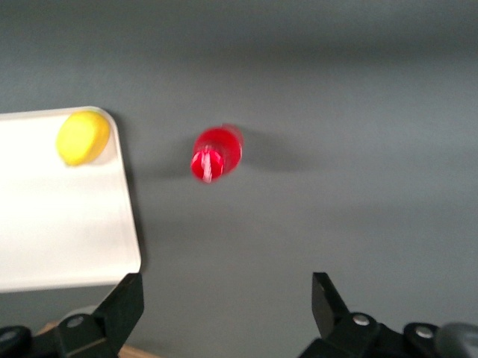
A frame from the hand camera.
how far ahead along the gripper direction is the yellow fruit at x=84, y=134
8.0 in
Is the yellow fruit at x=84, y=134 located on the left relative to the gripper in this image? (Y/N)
Y
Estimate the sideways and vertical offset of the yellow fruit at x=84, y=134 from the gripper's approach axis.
7.2 in left / 3.2 in up
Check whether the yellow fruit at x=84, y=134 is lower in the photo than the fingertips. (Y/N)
N
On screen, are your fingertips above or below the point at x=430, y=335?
above
